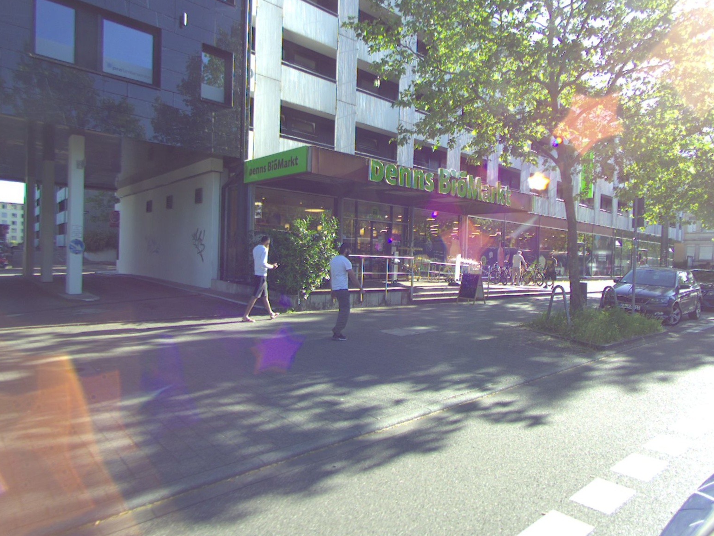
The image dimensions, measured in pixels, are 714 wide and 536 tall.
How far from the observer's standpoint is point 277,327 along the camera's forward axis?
876cm

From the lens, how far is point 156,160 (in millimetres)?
18765

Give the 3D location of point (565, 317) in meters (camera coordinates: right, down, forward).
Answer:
(4.49, 1.03, 10.17)

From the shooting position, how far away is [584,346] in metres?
8.27

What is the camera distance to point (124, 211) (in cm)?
2216

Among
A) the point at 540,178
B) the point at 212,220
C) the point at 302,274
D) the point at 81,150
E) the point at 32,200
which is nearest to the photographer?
the point at 302,274

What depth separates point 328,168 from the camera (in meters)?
12.4

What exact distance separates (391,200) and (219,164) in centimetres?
717

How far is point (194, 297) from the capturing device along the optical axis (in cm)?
1313

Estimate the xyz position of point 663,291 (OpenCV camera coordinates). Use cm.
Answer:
(795, 58, 1233)

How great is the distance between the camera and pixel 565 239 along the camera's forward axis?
3782 cm

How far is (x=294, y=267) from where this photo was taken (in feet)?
37.1

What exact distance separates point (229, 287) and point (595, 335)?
9869 millimetres

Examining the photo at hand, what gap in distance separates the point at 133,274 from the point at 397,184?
12.3 metres

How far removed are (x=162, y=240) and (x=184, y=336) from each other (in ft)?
39.1

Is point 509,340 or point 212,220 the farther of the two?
point 212,220

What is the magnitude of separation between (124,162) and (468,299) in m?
17.5

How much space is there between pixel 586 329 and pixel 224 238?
10.8 meters

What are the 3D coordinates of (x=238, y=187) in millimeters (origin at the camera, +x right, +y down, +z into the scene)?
(-3833, -2494, 14641)

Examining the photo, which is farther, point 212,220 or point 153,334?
point 212,220

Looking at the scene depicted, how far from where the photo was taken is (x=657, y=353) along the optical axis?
26.9 ft

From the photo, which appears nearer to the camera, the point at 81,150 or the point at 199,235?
the point at 81,150

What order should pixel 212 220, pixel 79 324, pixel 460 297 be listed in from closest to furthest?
pixel 79 324 < pixel 212 220 < pixel 460 297
